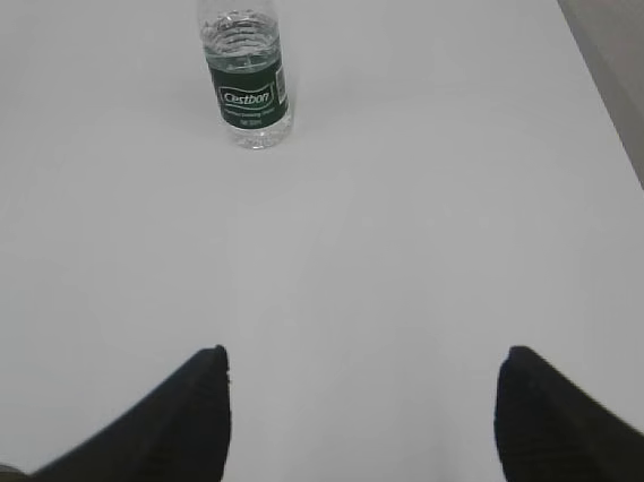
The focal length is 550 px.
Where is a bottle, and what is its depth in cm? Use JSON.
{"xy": [247, 77], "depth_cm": 40.0}
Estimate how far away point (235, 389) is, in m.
0.335
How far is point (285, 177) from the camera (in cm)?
44.4
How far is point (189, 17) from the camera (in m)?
0.575
